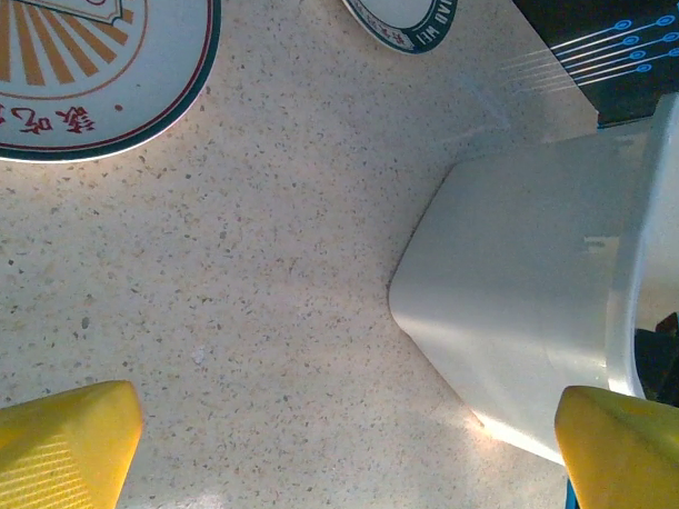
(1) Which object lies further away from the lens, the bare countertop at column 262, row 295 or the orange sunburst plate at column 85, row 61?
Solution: The bare countertop.
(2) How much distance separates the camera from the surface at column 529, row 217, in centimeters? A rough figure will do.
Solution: ~30 centimeters.
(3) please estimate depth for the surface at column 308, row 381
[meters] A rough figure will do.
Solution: ~0.30 meters.
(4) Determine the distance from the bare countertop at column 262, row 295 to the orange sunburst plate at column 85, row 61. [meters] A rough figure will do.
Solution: ~0.16 meters.
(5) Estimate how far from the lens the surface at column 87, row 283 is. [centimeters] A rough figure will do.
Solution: ~21 centimeters.
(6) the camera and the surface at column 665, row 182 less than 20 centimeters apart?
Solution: No.
